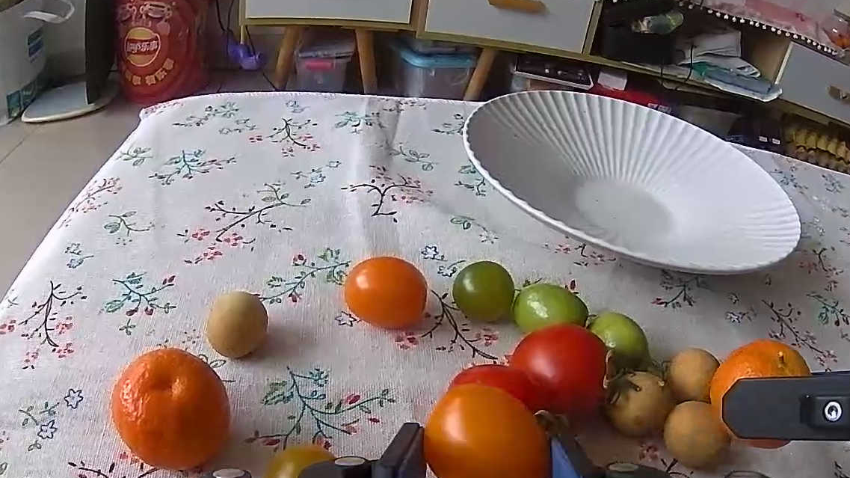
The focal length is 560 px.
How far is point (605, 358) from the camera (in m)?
0.21
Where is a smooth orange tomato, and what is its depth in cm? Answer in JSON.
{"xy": [484, 442], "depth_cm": 13.9}
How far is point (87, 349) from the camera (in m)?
0.20
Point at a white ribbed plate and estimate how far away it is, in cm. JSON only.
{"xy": [637, 182], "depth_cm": 36.4}
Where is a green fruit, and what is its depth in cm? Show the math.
Pixel: (484, 287)
Endpoints: (452, 291), (514, 291)
Size in the image = 514 - 452 = 62 px
Real size: about 2.8 cm
Depth = focal length * real size / size in the image = 560 * 2.8 / 62 = 25.3 cm
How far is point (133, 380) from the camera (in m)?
0.15
